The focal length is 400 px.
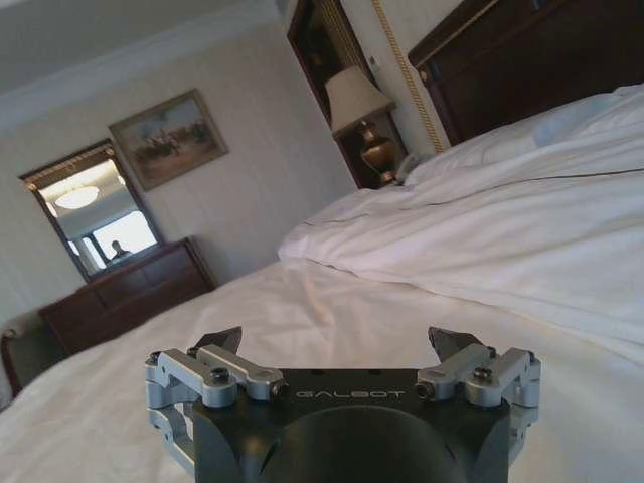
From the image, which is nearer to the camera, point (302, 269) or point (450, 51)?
point (302, 269)

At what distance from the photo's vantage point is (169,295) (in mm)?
2984

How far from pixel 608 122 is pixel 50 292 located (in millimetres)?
3739

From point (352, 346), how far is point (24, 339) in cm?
303.2

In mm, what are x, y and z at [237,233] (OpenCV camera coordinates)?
(-708, -100, 3532)

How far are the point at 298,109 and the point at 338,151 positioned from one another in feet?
1.742

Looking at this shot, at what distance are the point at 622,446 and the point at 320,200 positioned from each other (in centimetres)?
350.0

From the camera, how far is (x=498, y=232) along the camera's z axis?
0.438m

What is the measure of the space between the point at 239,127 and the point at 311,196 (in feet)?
2.907

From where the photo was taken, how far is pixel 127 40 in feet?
10.170

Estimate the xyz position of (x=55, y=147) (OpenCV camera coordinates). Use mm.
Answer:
(-2125, -796, 3178)

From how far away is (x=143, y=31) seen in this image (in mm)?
3105

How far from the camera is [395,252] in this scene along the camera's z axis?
2.057 feet

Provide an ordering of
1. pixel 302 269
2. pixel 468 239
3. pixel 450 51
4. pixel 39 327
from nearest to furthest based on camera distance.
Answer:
pixel 468 239, pixel 302 269, pixel 450 51, pixel 39 327

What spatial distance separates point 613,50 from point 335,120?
1.464 metres

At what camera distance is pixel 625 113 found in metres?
0.814

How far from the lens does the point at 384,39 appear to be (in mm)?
2206

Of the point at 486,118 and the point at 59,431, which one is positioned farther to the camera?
the point at 486,118

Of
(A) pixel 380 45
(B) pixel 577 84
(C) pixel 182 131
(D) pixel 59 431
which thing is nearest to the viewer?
(D) pixel 59 431

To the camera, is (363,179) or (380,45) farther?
(363,179)

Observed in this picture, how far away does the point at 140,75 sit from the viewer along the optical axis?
329.4 centimetres

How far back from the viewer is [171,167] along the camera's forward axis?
338.1cm

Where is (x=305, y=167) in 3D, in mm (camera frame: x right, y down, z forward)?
(-109, -715, 3635)
